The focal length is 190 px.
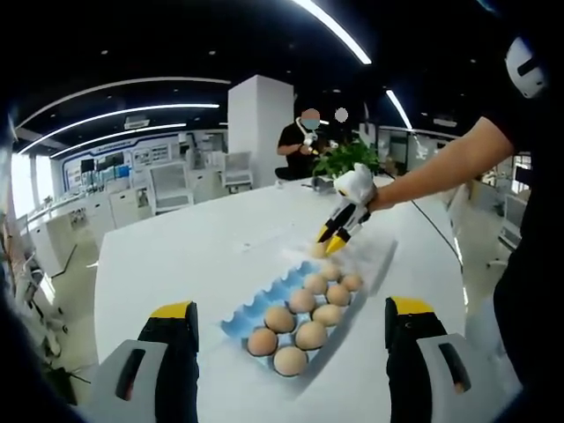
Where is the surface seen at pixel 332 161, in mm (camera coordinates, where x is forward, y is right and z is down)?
(940, 229, -279)

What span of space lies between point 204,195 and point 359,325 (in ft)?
8.354

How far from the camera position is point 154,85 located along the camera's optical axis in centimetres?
237.5

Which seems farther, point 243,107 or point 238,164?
point 243,107

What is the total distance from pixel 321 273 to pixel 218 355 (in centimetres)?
23.4

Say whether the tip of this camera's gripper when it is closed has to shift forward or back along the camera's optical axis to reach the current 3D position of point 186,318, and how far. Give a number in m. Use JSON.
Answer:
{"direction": "back", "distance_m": 0.049}

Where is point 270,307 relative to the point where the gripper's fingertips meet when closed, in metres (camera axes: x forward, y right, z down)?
(0.158, -0.029, 0.102)

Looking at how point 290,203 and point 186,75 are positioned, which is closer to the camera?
point 290,203

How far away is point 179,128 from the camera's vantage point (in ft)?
16.746

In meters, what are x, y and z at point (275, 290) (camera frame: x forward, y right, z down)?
(0.319, -0.025, 0.137)

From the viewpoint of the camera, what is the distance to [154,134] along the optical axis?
189.18 inches

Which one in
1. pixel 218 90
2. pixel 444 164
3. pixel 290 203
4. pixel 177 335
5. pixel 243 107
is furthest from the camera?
pixel 218 90

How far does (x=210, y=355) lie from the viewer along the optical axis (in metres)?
0.202

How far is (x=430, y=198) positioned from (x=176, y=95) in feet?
16.627

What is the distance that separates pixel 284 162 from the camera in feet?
11.961

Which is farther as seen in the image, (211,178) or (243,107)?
(243,107)

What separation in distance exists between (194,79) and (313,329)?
4339 mm

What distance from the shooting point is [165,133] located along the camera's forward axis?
4984 mm

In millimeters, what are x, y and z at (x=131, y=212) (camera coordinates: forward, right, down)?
(1717, -1955, -24)

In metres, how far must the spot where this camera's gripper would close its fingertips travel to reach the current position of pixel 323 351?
0.186

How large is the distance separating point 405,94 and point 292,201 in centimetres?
457.6

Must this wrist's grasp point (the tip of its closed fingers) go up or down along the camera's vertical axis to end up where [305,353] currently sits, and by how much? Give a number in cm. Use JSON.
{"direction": "down", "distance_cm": 12.3}

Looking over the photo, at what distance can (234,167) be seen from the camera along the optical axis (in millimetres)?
2796

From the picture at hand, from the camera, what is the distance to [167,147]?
18.302 feet

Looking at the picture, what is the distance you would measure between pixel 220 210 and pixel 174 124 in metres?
6.189

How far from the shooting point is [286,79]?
3191 mm

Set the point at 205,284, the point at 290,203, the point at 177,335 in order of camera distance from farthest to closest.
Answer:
the point at 290,203, the point at 205,284, the point at 177,335
